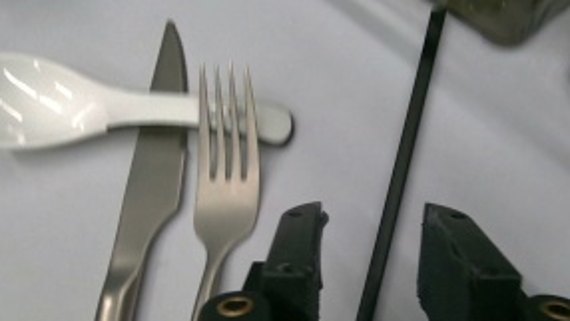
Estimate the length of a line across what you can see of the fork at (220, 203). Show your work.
Physical size ≈ 2.2 cm
Opposite edges: (196, 202), (258, 205)
Apparent size = √((258 − 196)² + (205 − 202)²) = 62 px
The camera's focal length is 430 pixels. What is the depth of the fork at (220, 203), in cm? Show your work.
Distance from the camera = focal length × physical size / apparent size = 430 × 2.2 / 62 = 15.3 cm
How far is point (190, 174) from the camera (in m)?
0.162
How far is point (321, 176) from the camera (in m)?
0.157
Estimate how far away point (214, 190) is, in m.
0.155
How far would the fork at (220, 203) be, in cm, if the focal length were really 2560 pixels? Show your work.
Distance from the camera = focal length × physical size / apparent size = 2560 × 2.2 / 62 = 90.8 cm
